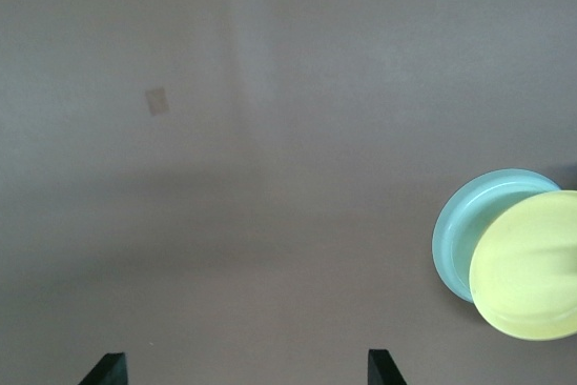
fingertip-to-yellow plate at (x=539, y=263) distance: 41.2 cm
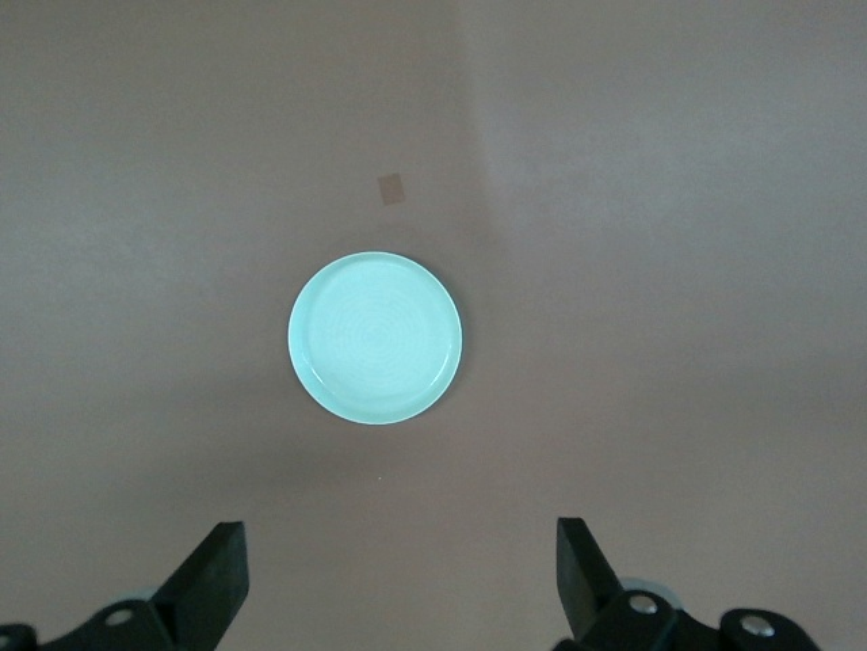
fingertip-to-plate at (x=374, y=322) distance: 41.5 cm
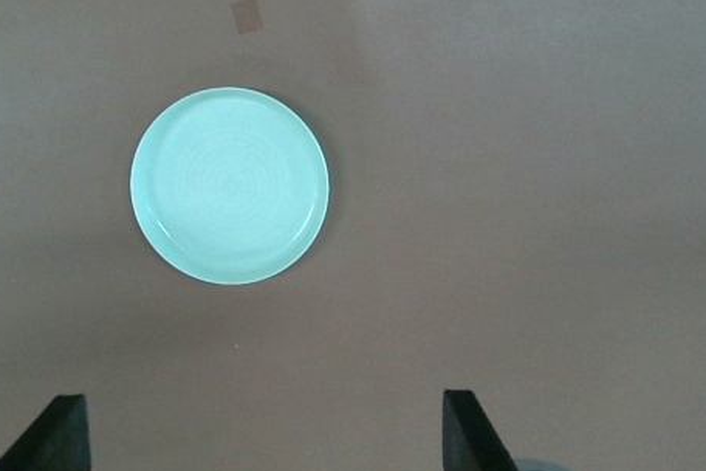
fingertip-to-plate at (x=228, y=177) distance: 41.6 cm
